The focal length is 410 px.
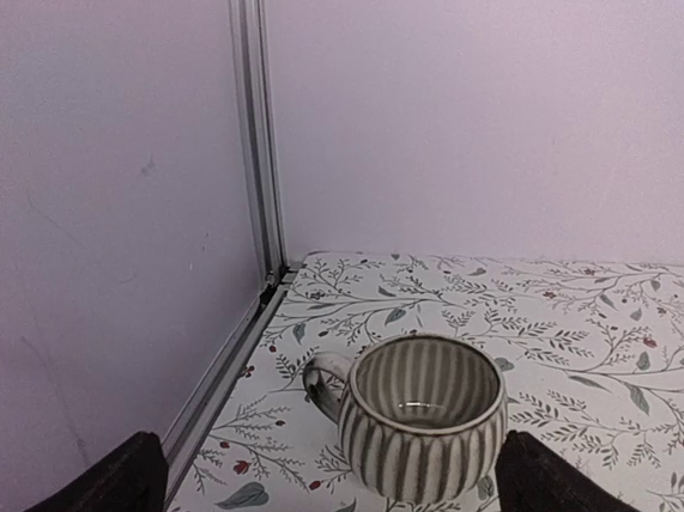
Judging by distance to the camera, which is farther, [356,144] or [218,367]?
[356,144]

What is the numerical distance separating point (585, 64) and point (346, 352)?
0.41 metres

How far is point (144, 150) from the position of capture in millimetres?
286

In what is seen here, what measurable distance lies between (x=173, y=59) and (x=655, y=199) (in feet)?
1.87

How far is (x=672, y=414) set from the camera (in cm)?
24.1

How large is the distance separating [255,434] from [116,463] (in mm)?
218

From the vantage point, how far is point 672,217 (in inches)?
16.57

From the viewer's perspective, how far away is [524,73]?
39.4 centimetres

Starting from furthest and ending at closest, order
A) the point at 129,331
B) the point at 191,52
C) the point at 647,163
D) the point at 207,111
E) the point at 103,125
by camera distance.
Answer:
the point at 647,163
the point at 207,111
the point at 191,52
the point at 129,331
the point at 103,125

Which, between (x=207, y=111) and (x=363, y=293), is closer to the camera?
(x=207, y=111)

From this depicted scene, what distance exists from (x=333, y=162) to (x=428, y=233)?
0.15 metres

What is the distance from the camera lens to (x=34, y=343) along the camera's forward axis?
0.19 meters

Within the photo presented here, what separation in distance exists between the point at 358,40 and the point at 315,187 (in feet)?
0.61

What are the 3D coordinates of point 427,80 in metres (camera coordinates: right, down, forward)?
(0.095, -0.194, 0.419)

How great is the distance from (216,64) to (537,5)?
1.162ft

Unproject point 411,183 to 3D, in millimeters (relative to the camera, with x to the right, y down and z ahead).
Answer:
(83, -86, 478)

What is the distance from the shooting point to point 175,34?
30.2 cm

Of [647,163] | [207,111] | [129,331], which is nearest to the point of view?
[129,331]

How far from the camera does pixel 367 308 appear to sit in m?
0.42

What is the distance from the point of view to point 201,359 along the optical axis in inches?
15.00

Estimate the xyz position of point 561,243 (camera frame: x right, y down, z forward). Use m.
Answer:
(0.281, -0.016, 0.474)

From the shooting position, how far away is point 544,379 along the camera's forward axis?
303 millimetres
